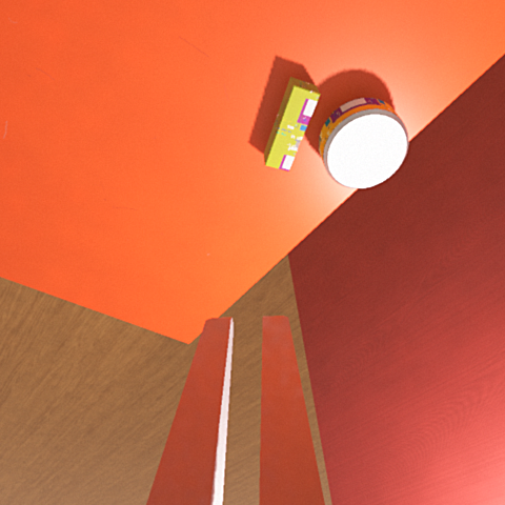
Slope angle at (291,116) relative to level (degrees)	0
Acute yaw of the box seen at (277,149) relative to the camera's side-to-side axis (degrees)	73
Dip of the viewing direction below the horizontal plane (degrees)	48
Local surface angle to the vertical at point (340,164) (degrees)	90
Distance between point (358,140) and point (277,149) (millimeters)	78
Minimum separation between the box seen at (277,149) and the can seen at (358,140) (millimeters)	21
